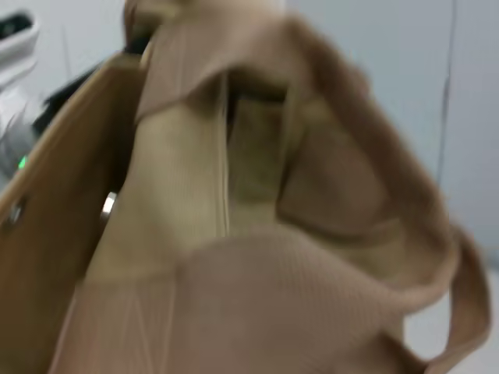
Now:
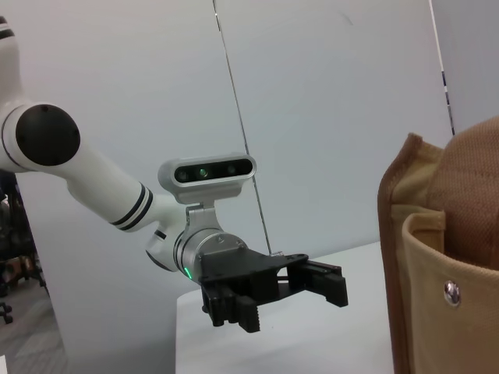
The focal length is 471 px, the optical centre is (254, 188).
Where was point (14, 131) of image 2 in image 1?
out of view
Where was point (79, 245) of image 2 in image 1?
out of view
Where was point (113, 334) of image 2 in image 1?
out of view
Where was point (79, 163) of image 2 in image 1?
out of view
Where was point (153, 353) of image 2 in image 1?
out of view
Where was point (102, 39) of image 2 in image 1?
out of view
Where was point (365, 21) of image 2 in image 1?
out of view
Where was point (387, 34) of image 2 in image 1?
out of view
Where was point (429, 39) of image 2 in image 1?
out of view
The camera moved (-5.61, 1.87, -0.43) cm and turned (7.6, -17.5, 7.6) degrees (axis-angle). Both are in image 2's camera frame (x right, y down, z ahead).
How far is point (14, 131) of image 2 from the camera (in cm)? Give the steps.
In image 1: out of view, so can't triangulate
Estimated depth ≈ 47.4 cm
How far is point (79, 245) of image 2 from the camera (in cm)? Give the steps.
In image 1: out of view, so can't triangulate
Estimated depth ≈ 81.6 cm
